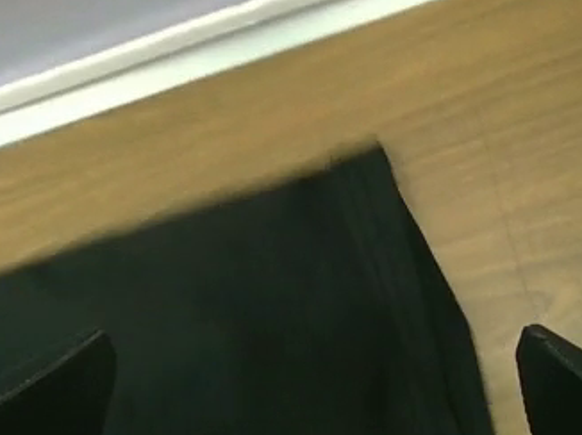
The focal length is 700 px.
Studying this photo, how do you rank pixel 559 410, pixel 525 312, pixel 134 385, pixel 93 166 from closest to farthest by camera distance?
pixel 559 410 → pixel 525 312 → pixel 134 385 → pixel 93 166

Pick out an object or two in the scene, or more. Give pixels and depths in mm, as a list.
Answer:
- black hem [299,426]: 268 mm

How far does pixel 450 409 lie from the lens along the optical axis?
0.845 ft

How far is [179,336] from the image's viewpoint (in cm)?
28.5

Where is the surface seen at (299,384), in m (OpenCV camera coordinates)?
(0.003, 0.065, 0.271)

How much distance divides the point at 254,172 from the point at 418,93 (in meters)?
0.076

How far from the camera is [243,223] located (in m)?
0.291

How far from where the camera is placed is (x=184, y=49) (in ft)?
1.040

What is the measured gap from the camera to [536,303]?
10.29 inches

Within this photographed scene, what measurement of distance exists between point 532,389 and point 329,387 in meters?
0.141

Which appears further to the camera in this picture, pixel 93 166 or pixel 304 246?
pixel 93 166

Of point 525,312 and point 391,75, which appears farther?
point 391,75

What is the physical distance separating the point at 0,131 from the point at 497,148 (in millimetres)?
219

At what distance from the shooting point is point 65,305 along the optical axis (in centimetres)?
29.9

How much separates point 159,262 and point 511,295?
14.3cm

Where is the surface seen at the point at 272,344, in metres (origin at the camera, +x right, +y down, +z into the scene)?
(-0.007, 0.051, 0.276)

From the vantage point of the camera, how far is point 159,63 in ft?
1.043

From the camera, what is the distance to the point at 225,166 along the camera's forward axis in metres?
0.300
